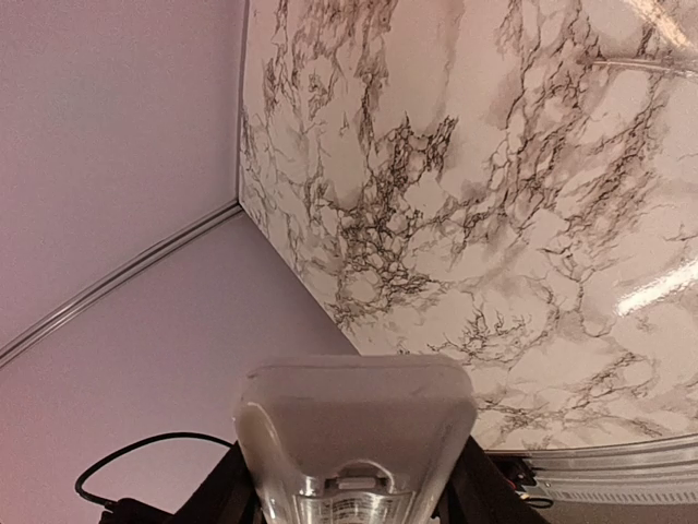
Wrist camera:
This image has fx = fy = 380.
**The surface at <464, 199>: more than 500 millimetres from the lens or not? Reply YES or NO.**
NO

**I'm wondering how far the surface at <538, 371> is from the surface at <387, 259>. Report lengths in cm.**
roughly 24 centimetres

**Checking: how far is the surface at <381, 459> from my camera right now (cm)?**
Depth: 7 centimetres.

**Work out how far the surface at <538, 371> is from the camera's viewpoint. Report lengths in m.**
Maybe 0.37 metres.

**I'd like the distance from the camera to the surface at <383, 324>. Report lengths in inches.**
Close to 24 inches.

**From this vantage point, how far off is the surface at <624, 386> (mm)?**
Roughly 278 millimetres.

